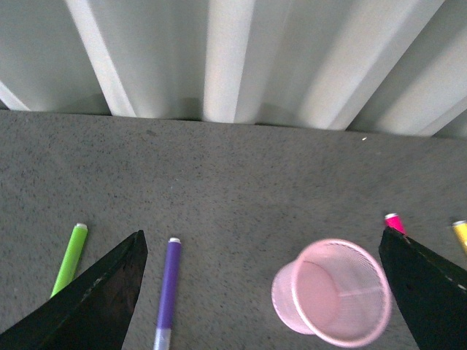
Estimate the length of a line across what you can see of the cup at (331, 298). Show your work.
Physical size ≈ 8.9 cm
Opposite edges: (319, 335), (351, 242)
Size in pixels = √((351 − 319)² + (335 − 242)²) = 98 px
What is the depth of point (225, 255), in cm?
35.5
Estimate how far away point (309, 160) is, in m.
0.44
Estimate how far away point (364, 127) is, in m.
0.53
